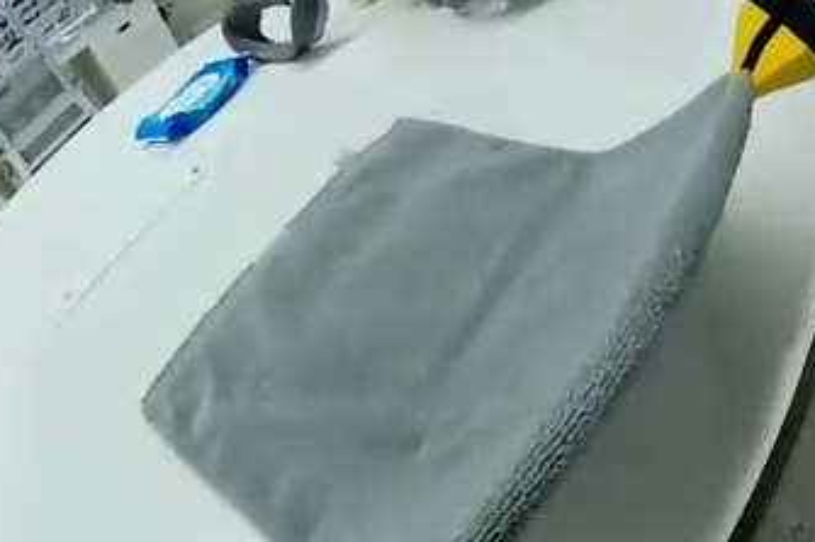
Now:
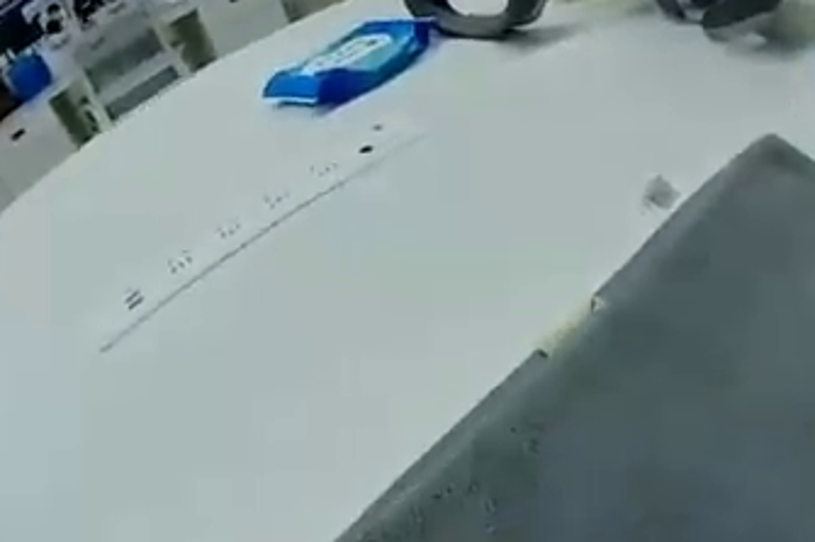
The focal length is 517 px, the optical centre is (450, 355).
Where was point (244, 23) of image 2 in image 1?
[133, 52]
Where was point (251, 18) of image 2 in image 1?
[139, 46]
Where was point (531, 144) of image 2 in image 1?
[289, 144]
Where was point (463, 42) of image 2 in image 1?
[271, 67]
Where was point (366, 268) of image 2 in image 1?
[188, 244]
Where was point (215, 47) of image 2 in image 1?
[112, 78]
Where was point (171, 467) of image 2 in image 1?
[95, 372]
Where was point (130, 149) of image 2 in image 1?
[49, 195]
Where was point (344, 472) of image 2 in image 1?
[172, 346]
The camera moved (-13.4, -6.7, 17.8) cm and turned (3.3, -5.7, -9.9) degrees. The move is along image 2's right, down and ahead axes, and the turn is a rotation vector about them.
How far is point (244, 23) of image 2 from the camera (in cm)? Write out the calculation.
Match in image 1: (133, 52)
Lens distortion: too large to triangulate
Depth by eye ~ 196.2 cm
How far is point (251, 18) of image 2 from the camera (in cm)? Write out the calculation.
Match in image 1: (139, 46)
Lens distortion: too large to triangulate
Depth by eye ~ 197.2 cm
